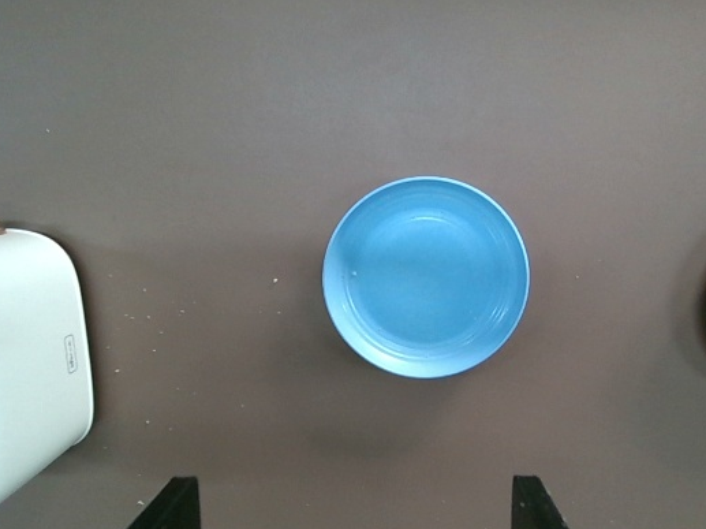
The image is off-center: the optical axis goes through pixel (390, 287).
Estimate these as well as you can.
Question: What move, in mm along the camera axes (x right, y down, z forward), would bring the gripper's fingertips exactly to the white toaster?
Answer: (-301, 8, 277)

